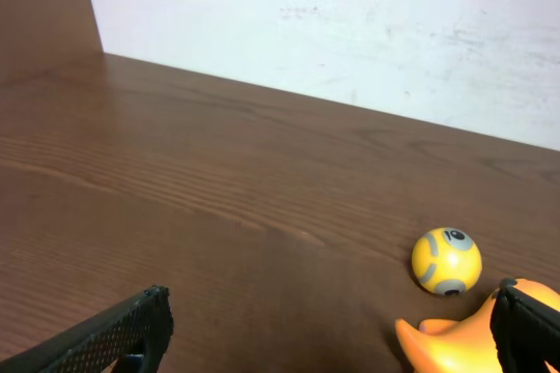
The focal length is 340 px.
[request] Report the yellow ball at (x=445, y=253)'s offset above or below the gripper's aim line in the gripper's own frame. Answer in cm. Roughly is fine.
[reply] Down: 10 cm
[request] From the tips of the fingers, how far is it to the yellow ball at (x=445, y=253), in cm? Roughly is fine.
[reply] About 20 cm
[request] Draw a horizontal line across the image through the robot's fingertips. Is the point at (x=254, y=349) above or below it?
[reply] Below
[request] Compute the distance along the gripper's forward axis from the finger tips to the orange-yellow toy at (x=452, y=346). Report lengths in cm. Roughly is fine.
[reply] About 7 cm
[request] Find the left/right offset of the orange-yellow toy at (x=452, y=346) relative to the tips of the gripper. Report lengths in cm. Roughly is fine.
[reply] Right: 8 cm
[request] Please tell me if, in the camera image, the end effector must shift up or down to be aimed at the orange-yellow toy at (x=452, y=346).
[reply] Down
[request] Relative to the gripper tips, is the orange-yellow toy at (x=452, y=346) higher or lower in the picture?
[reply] Lower
